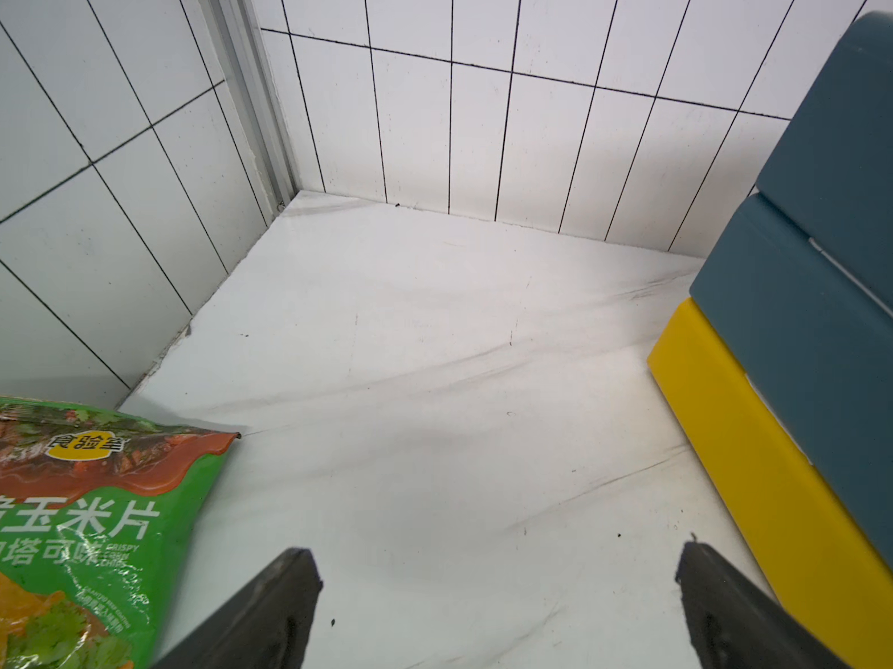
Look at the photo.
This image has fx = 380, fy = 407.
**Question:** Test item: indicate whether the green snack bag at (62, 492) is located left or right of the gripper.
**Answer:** left

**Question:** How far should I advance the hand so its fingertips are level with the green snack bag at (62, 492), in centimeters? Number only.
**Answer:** 6.8

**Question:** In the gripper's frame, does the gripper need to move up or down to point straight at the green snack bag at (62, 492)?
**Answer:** down

